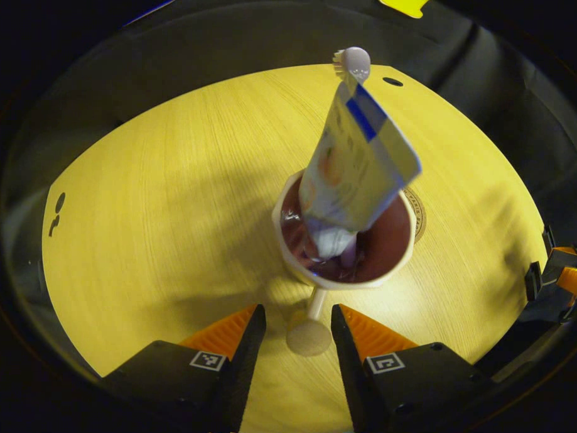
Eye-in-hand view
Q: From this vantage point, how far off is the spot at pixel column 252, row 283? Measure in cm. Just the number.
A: 18.3
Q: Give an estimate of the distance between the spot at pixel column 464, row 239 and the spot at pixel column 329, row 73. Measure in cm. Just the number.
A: 43.8
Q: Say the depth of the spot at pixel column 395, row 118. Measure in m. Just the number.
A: 0.275
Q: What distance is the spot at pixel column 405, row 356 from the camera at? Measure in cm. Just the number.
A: 5.8
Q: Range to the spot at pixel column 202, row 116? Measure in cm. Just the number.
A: 27.1
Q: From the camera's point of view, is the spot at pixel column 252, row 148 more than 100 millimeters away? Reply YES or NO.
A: YES
